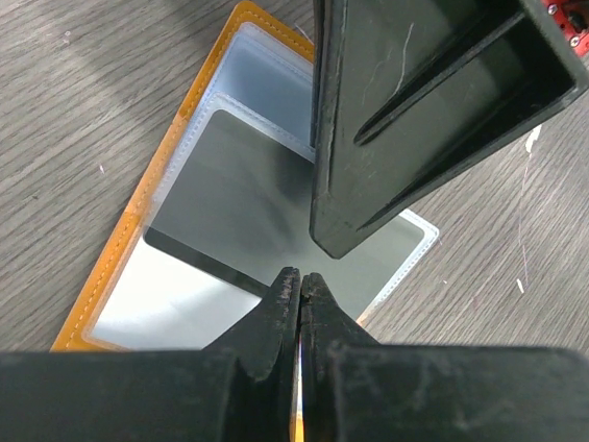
Straight-line distance, the surface at column 230, row 247 to the surface at column 354, row 239: 6 cm.
The photo places the surface at column 20, row 145 at a depth of 15 cm.
Measured from the camera, the surface at column 354, row 239 is 13 cm away.
The camera sees the surface at column 289, row 340 at a depth of 9 cm.
Between the surface at column 162, row 38 and the surface at column 351, row 157, the one lying at greater depth is the surface at column 162, row 38.
